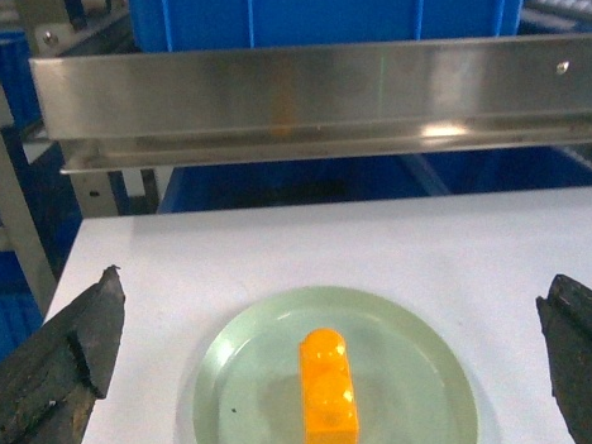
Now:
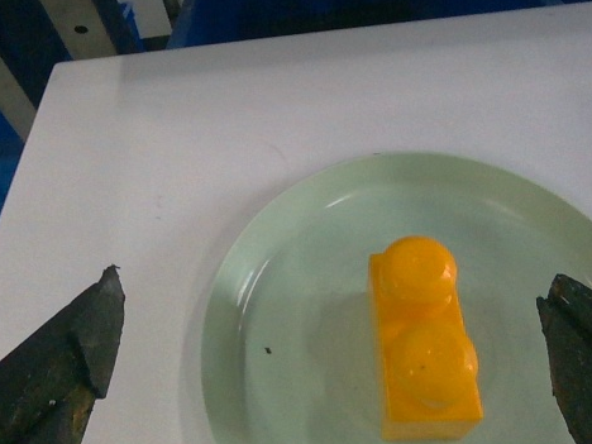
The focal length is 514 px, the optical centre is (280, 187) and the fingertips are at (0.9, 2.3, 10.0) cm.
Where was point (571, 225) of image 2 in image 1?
[423, 334]
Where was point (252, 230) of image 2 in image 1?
[226, 333]
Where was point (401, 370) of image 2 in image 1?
[313, 400]
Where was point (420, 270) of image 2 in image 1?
[325, 345]
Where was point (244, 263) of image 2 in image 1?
[220, 354]
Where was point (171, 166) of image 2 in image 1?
[168, 292]
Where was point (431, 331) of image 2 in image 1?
[330, 378]
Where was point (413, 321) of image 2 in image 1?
[320, 374]
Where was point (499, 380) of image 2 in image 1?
[376, 425]
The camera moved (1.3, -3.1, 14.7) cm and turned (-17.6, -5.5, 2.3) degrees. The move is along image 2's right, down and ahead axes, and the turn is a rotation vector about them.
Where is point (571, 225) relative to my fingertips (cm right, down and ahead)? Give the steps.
Same point in image 1: (423, 334)
Lens distortion: small
Corrected for the turn = (423, 334) rotated by (17.6, 5.5, -2.3) degrees = (474, 167)
Shift in x = 474 - 571 = -97 px
Pixels from centre = 474 - 280 = 194 px
Depth = (focal length × move right - pixels from centre × move ahead) / shift = (514 × 1.3 - 194 × 14.7) / (-97) = (668.2 - 2851.8) / (-97) = -2183.6 / (-97) = 22.5 cm
Right of the camera ≈ 12.9 cm
Down from the camera ≈ 1.7 cm
From the fingertips = (right, down, depth) - fingertips = (12.9, 1.7, 22.5) - (0.9, 2.3, 10.0) = (12.0, -0.6, 12.5) cm
Would the fingertips close on that exact spot? no
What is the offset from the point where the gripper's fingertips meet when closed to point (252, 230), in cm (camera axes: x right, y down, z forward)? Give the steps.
Same point in image 1: (226, 333)
Lens distortion: small
Corrected for the turn = (226, 333) rotated by (17.6, 5.5, -2.3) degrees = (280, 172)
Shift in y = 172 - 230 = -58 px
Pixels from centre = 172 - 187 = -15 px
Depth = (focal length × move down - pixels from centre × move ahead) / shift = (514 × (-3.1) - (-15) × 14.7) / (-58) = (-1593.4 - (-220.5)) / (-58) = -1372.9 / (-58) = 23.7 cm
Right of the camera = (x - centre x) × depth / focal length = (252 - 280) × 23.7 / 514 = -1.3 cm
Down from the camera = (y - centre y) × depth / focal length = (230 - 187) × 23.7 / 514 = 2.0 cm
From the fingertips = (right, down, depth) - fingertips = (-1.3, 2.0, 23.7) - (0.9, 2.3, 10.0) = (-2.2, -0.3, 13.7) cm
Would the fingertips close on that exact spot? no
